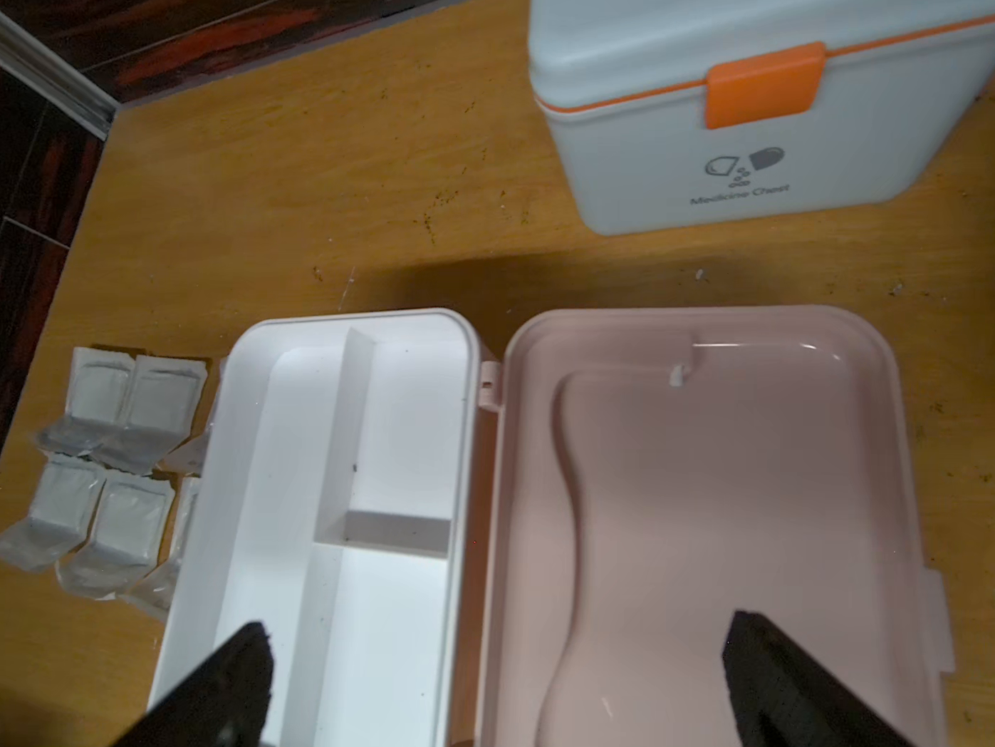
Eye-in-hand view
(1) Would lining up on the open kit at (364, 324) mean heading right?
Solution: no
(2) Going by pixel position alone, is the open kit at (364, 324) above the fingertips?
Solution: yes
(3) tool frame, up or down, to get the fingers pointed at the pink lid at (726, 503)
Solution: down
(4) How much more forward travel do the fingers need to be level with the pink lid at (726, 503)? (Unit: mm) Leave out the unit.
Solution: 99
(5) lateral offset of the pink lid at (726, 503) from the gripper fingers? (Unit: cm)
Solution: right 9.9
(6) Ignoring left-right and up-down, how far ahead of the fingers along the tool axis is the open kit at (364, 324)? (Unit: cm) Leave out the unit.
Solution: 17.1
